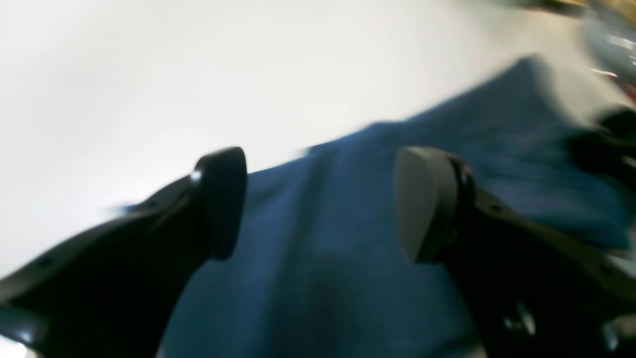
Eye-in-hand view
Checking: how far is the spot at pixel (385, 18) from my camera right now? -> 15.3 in.
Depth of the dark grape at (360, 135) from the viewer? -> No dark grape in view.
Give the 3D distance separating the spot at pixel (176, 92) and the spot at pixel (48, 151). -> 4.4 in.
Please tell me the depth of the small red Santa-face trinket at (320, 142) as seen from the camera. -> Small red Santa-face trinket not visible.
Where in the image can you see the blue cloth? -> (348, 248)
